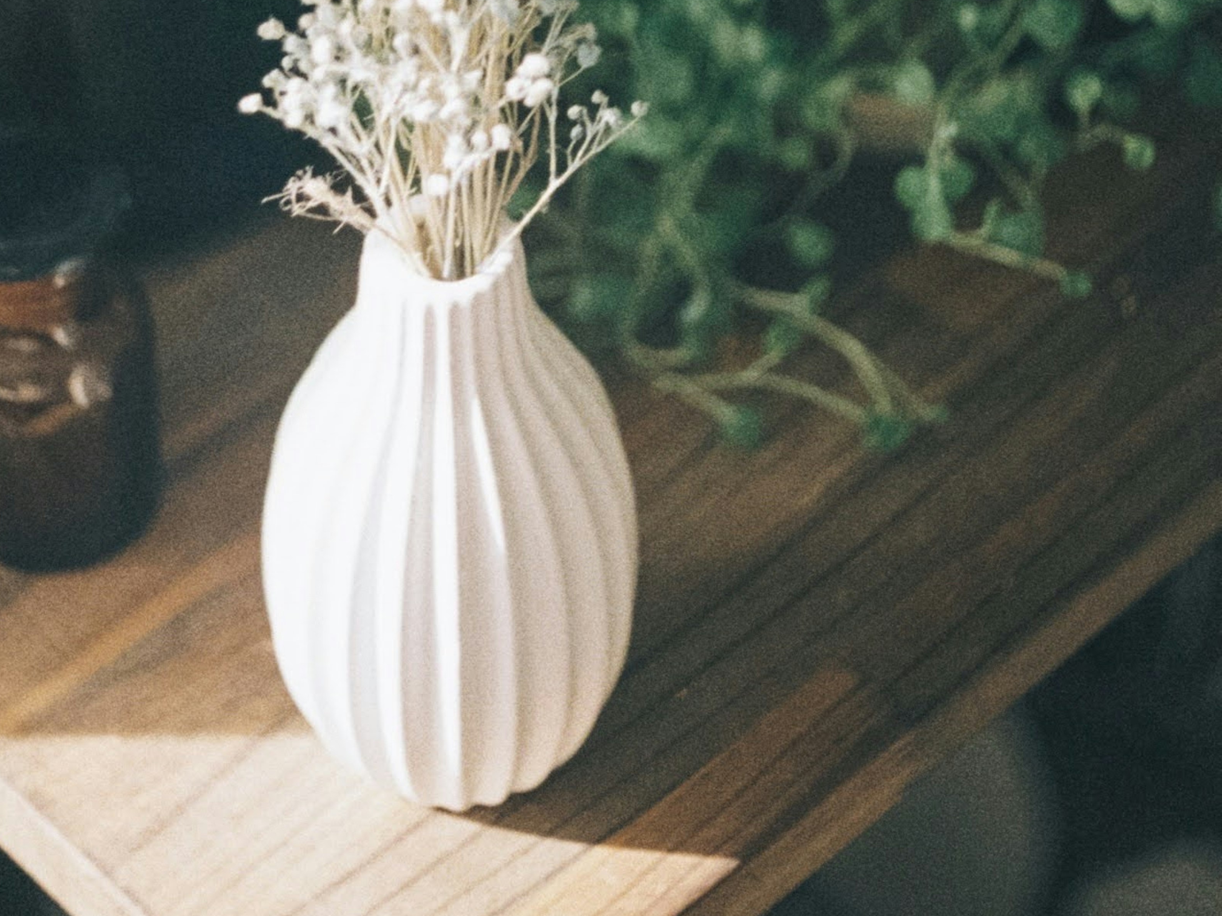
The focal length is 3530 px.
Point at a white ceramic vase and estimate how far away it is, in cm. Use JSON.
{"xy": [447, 537], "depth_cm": 78.7}
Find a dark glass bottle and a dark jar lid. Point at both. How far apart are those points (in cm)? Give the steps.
Dark glass bottle: pixel (35, 356), depth ≈ 88.6 cm
Dark jar lid: pixel (17, 204), depth ≈ 87.0 cm
Offset in the image plane ≈ 3.9 cm
Depth offset = 88.6 − 87.0 = 1.6 cm
Straight-line distance = √(offset in the image plane² + depth offset²) = √(3.9² + 1.6²) = 4.2 cm
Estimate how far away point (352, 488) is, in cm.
79.4
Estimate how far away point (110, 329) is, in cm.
89.1
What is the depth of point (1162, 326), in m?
0.979
